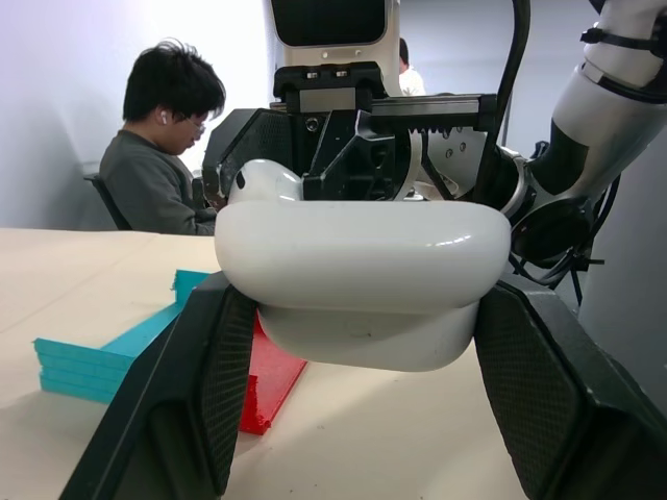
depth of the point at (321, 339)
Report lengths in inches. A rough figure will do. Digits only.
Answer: 3
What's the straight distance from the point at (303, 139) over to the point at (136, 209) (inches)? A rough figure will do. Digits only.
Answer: 33
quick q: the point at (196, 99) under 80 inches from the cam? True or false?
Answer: true
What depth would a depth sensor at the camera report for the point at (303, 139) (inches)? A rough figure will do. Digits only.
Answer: 6
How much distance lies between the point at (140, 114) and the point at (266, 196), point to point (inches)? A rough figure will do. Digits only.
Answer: 39
